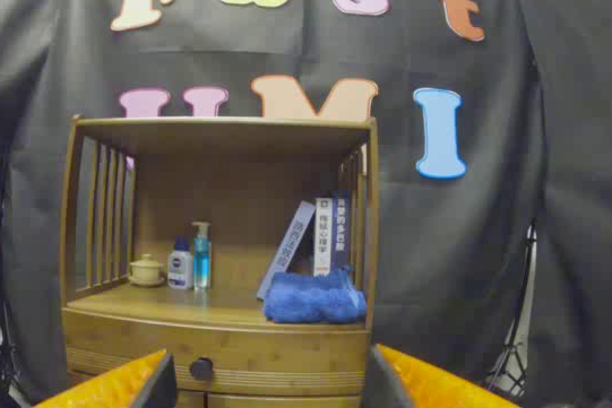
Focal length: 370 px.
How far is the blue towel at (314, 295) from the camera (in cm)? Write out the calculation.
Actual span: about 16.4 cm
Edges: (266, 295), (363, 295)
Apparent span = 363 - 266 = 97 px
Distance = focal length * actual span / apparent span = 370 * 16.4 / 97 = 62.6 cm
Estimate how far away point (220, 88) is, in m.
0.979
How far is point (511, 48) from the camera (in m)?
1.030
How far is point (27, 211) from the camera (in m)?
0.869
